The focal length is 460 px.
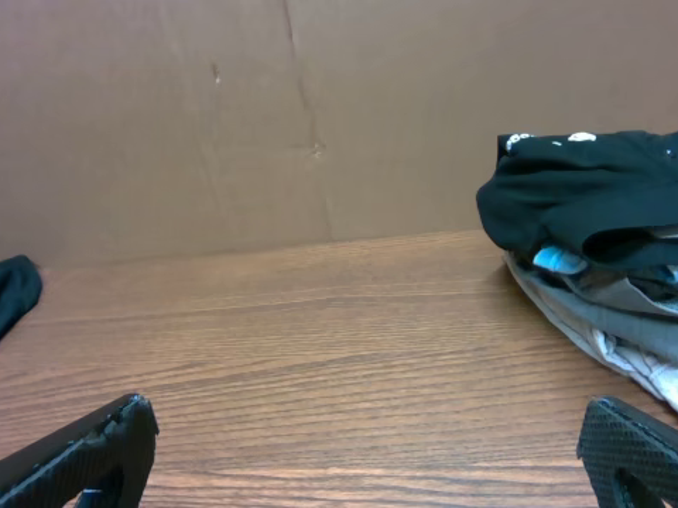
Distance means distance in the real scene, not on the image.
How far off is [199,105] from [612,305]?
1.657ft

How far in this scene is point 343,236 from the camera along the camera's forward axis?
646 millimetres

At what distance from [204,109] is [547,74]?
0.416 metres

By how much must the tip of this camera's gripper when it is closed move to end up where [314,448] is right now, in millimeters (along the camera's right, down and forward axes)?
(-23, 103, 230)

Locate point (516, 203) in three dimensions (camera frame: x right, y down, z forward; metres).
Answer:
(0.151, -0.043, 0.381)

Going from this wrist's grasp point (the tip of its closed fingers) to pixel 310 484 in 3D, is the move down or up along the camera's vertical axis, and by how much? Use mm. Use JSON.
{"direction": "down", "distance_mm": 116}

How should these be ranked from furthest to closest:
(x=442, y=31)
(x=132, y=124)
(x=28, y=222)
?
(x=28, y=222), (x=132, y=124), (x=442, y=31)

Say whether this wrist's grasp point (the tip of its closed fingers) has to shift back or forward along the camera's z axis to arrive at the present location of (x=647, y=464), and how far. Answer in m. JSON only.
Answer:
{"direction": "back", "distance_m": 0.024}

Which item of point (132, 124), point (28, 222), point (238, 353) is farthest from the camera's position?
point (28, 222)

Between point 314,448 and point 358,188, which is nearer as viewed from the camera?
point 314,448

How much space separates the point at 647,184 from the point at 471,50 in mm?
276

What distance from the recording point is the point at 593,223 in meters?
0.278

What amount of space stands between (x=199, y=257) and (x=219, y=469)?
0.400 m

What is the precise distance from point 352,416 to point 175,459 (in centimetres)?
13.1

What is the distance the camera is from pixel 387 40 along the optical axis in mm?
519

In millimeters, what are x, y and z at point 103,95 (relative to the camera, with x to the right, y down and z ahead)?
(-291, -198, 584)

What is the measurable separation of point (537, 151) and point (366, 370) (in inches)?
9.64

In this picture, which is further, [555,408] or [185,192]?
[185,192]

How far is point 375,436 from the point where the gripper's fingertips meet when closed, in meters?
0.249

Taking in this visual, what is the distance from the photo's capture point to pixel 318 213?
634 mm

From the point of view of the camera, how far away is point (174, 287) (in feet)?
1.971

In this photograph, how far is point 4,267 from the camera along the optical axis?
2.281 ft

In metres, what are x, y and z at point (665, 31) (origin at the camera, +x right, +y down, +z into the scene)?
(0.365, -0.249, 0.484)

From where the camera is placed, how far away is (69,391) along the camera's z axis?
434mm

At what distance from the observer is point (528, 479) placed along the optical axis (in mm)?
273

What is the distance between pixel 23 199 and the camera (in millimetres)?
675
